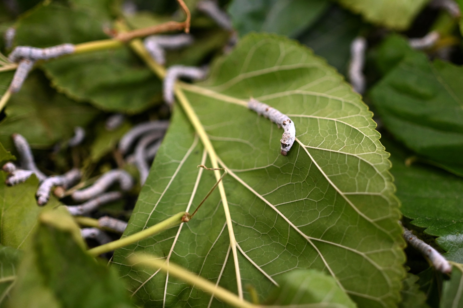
- How far apart are the spot at 434,163 and the gray silkworm larva near 40,52 in real space, point to point (inches)? Leave out the unit.
= 9.0
- Let me know the depth of the gray silkworm larva near 40,52. I need it in inches. Leave out the unit.
= 8.2
- If you measured straight from the spot at 93,73 to the spot at 261,25 with a ruler, what would you get (inches)? Leave out the unit.
= 4.7
- How far into the scene is the spot at 93,73, counting from the camera (inches)? Leave out the unit.
= 9.5
- For this photo, is the spot at 278,205 or the spot at 434,163 closer to the camera?
= spot at 278,205
- The spot at 261,25: more than 8 inches from the lens or not? True or false?
= True.
